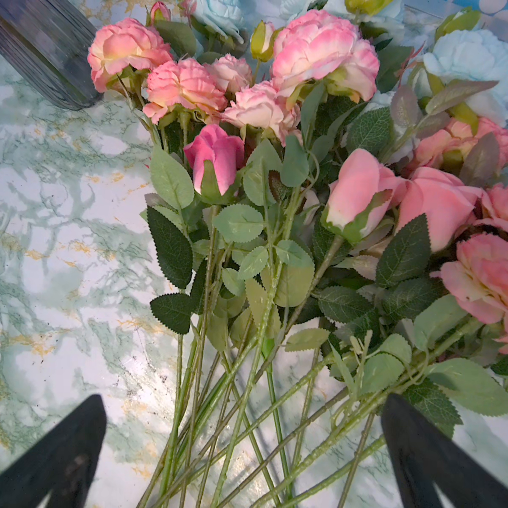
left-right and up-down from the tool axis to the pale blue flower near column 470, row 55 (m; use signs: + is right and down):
[0.155, -0.111]
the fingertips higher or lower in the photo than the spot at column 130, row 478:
higher
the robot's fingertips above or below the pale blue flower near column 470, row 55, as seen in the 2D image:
below
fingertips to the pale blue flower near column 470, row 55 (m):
0.251
